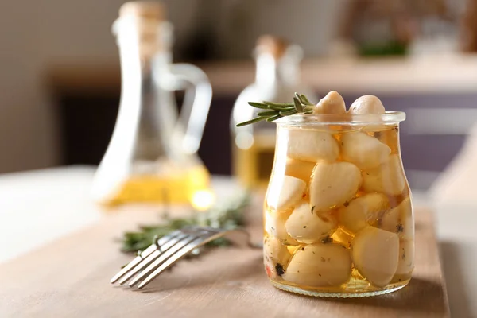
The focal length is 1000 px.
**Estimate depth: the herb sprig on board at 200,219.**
64.1 centimeters

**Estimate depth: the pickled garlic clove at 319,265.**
44.7 centimeters

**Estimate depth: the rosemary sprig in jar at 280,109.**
47.5 centimeters

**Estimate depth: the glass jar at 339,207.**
44.7 centimeters

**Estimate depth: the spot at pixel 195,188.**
75.8 centimeters

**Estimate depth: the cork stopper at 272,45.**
78.5 centimeters

